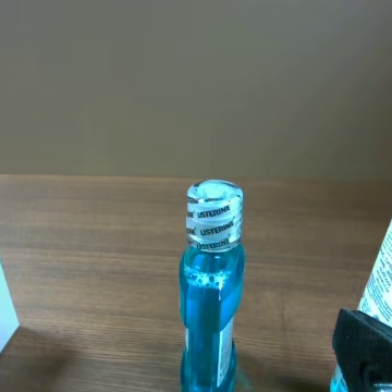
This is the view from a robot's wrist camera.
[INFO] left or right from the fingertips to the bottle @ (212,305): right
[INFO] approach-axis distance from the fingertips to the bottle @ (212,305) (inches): 3.2
